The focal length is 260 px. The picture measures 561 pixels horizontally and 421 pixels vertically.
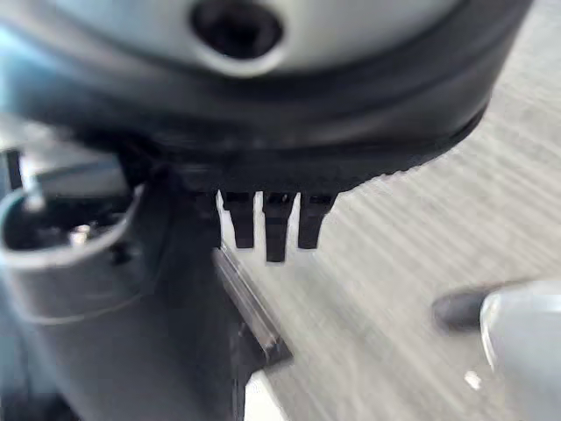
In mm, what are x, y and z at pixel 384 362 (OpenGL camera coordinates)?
(228, -307, -577)

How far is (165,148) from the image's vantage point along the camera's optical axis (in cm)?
4.7

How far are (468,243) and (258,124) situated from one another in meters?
0.652

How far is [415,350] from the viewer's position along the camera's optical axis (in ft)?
1.811

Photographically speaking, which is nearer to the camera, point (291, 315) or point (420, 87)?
point (420, 87)

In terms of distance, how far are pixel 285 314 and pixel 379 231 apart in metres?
0.344

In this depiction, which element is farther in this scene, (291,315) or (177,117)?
(291,315)

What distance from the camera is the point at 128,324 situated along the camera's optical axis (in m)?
0.052

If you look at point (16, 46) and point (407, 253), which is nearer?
point (16, 46)

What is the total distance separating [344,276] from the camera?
65.6 centimetres

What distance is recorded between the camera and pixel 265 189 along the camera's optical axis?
67mm

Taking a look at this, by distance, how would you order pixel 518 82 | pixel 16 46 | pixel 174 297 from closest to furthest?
pixel 16 46, pixel 174 297, pixel 518 82

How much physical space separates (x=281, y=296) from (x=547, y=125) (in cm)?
71.5

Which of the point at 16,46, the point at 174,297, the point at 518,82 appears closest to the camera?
the point at 16,46

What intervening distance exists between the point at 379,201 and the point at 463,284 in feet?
0.802

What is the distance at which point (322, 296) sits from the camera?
680 mm

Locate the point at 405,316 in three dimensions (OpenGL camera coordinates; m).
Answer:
(0.271, -0.205, -0.572)

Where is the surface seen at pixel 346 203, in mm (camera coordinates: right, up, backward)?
(175, 43, -685)

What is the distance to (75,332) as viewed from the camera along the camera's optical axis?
0.049 meters

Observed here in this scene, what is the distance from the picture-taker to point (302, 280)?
0.721 m

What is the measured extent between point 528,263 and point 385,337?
12.20 inches

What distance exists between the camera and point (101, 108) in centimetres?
4.0

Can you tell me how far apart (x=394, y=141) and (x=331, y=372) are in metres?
0.713
